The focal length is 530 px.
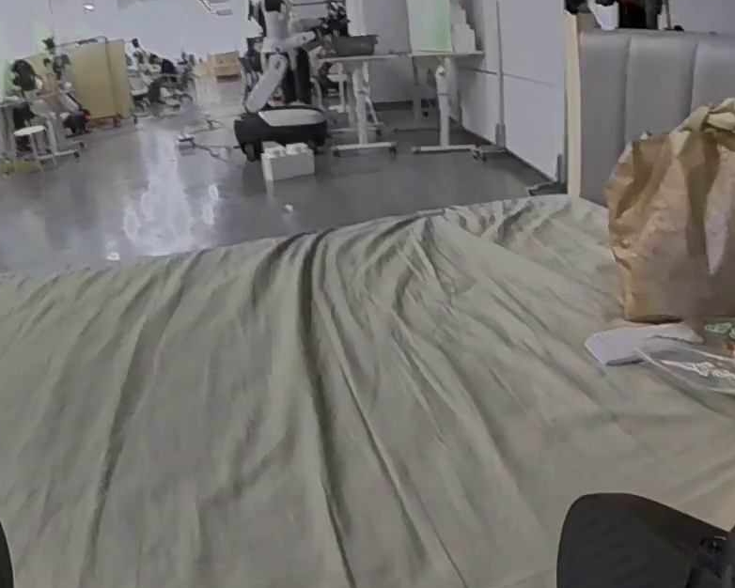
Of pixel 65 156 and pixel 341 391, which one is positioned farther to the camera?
pixel 65 156

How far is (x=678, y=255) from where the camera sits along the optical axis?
1.902 feet

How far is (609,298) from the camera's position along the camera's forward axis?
695 mm

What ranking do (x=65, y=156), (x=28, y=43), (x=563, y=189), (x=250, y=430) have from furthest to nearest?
1. (x=28, y=43)
2. (x=65, y=156)
3. (x=563, y=189)
4. (x=250, y=430)

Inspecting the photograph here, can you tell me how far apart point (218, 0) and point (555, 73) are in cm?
529.4

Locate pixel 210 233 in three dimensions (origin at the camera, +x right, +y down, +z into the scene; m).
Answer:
(-0.782, -0.300, 2.567)

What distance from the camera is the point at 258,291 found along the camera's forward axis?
2.578 feet

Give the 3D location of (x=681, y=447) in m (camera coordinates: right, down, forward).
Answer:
(0.299, 0.146, 0.443)

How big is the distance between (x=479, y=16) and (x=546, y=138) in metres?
1.243

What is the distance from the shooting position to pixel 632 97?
0.848 m

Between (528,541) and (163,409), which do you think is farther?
(163,409)

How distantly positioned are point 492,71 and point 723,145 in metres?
3.169

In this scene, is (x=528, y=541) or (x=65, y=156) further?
(x=65, y=156)

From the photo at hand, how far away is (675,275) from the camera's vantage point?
0.588 m

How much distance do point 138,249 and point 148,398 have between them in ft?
7.032

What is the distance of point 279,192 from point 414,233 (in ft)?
7.578

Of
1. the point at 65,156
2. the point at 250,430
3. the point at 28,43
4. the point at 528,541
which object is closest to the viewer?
the point at 528,541

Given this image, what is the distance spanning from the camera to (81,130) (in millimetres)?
5803

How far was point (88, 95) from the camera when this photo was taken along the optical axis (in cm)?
583.2

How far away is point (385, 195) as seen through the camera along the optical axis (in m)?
2.881

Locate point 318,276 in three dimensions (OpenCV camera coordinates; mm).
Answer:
(-75, -27, 819)

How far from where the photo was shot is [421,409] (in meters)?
0.531

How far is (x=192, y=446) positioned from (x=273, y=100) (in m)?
3.891
